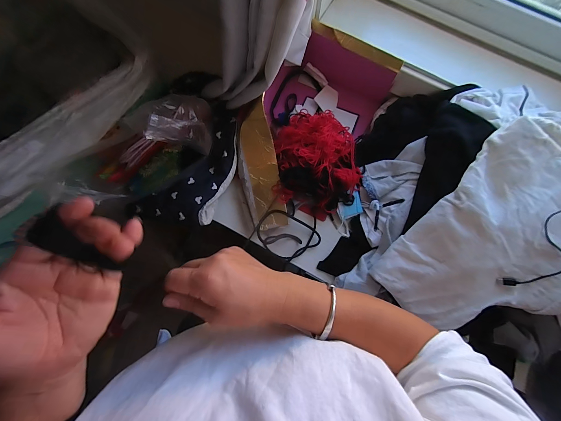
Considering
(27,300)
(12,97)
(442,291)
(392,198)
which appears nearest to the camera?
(27,300)

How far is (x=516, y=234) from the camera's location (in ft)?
1.215

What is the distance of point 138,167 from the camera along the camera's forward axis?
52.2cm

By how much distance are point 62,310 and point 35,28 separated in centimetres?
65.9

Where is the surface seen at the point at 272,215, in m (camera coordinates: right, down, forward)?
(-0.017, 0.011, 0.540)

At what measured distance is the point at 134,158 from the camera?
0.506 meters

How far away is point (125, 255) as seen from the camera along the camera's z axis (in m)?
0.191

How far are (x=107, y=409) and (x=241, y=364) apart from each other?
118mm

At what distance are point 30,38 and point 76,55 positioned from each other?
0.077m

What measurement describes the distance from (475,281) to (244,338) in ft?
1.153

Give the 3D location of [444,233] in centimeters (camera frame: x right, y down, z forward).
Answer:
(25.2, 3.5, 39.8)

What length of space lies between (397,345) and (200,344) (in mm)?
210

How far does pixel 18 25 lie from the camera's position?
1.737ft

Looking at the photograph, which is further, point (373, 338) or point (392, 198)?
point (392, 198)

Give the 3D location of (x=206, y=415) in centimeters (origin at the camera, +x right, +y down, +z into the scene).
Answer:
(-5.9, 16.3, 21.0)

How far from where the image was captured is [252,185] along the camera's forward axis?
0.547 meters

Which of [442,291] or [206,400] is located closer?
[206,400]

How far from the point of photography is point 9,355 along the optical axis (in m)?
0.184

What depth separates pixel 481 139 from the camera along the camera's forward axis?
0.410m

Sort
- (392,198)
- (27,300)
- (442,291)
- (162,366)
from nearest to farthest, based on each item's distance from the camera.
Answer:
(27,300) < (162,366) < (442,291) < (392,198)

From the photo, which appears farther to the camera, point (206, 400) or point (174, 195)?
point (174, 195)

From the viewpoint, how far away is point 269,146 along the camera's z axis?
0.531 m

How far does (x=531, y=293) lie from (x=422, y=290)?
0.149m
